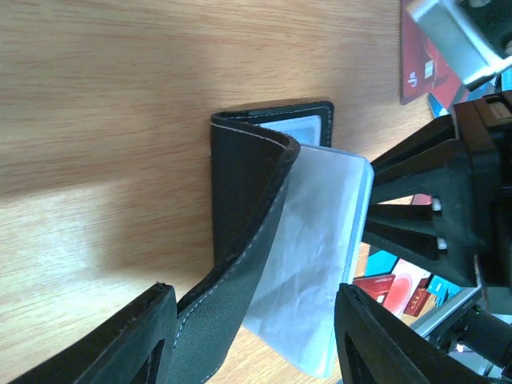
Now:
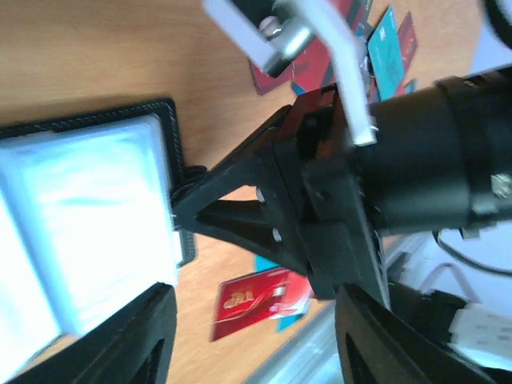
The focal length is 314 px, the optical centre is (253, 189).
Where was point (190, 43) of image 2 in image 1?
[358, 53]
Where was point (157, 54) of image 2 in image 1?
[332, 62]
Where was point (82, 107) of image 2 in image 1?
[272, 105]
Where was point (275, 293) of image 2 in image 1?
[375, 301]
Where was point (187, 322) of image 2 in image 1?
hidden
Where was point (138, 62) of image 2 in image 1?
[317, 67]
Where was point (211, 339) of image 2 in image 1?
hidden
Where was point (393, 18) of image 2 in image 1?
out of view
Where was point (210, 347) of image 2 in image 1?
hidden
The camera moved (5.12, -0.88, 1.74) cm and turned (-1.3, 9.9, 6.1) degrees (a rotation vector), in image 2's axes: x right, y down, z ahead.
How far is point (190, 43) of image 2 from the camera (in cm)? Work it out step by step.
Same point in image 1: (358, 53)
Lens distortion: small
Without the rotation = (358, 53) rotated by (1.3, -9.9, -6.1) degrees = (287, 42)
Shift in x = 287 - 190 = 97 px
Pixels from centre = 287 - 253 = 34 px
Depth = (focal length · move right - pixels from centre · move ahead) / shift = (314 · 5.12 - 34 · 1.74) / 97 = (1607.68 - 59.16) / 97 = 1548.52 / 97 = 16.0 cm
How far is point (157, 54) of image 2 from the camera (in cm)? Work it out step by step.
Same point in image 1: (332, 62)
Lens distortion: small
Without the rotation = (332, 62) rotated by (1.3, -9.9, -6.1) degrees = (263, 52)
Shift in x = 263 - 157 = 106 px
Pixels from centre = 263 - 253 = 10 px
Depth = (focal length · move right - pixels from centre · move ahead) / shift = (314 · 5.12 - 10 · 1.74) / 106 = (1607.68 - 17.4) / 106 = 1590.28 / 106 = 15.0 cm
